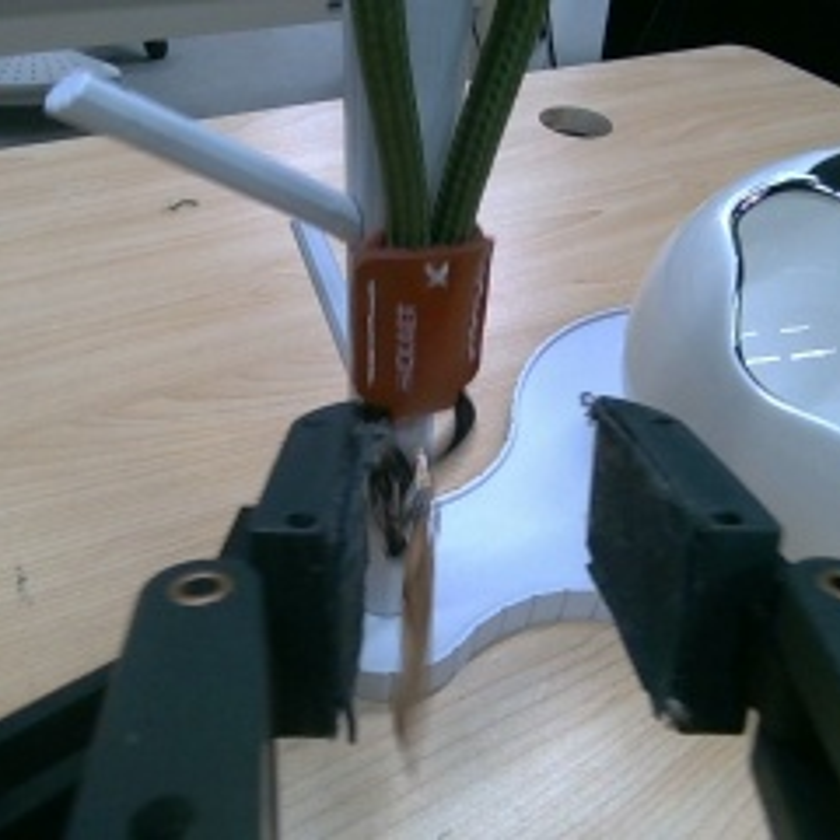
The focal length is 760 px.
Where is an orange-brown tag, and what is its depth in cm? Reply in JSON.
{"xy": [421, 288], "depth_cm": 13.1}
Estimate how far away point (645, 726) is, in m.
0.216
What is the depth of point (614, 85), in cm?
55.7
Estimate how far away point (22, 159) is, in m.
0.425
